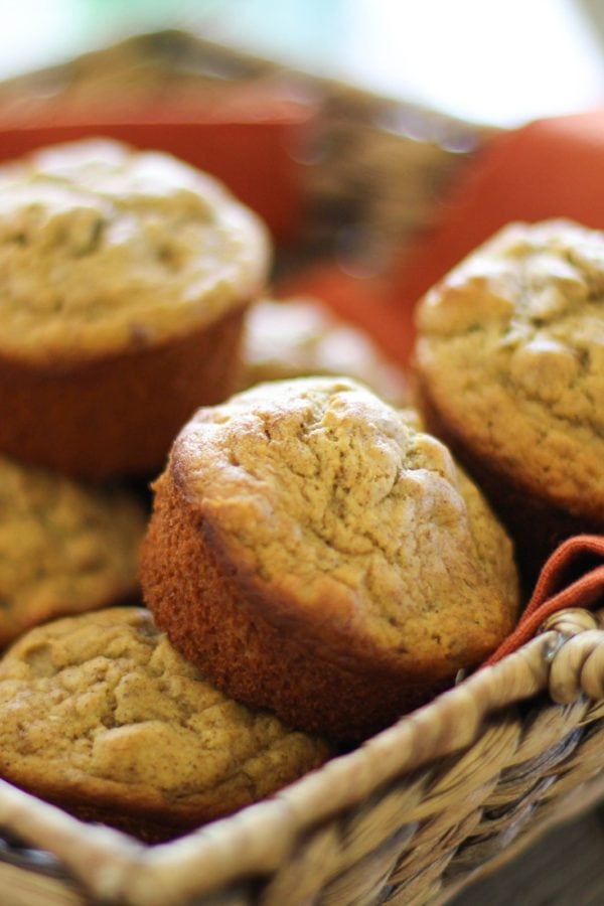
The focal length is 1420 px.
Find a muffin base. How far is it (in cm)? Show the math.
Pixel: (262, 642)
Endpoints: (144, 552), (383, 727)
Span in the image = √((383 − 144)² + (727 − 552)²) = 296 px
Real span ≈ 5.4 cm
Distance from the camera = focal length × real span / span in the image = 1420 × 5.4 / 296 = 25.9 cm
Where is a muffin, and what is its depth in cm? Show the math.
Pixel: (325, 556)
Endpoints: (171, 456), (482, 658)
Span in the image = √((482 − 171)² + (658 − 456)²) = 371 px
Real span ≈ 6.8 cm
Distance from the camera = focal length × real span / span in the image = 1420 × 6.8 / 371 = 26.0 cm
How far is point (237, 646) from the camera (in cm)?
25.7
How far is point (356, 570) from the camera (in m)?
0.25
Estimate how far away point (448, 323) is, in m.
0.30
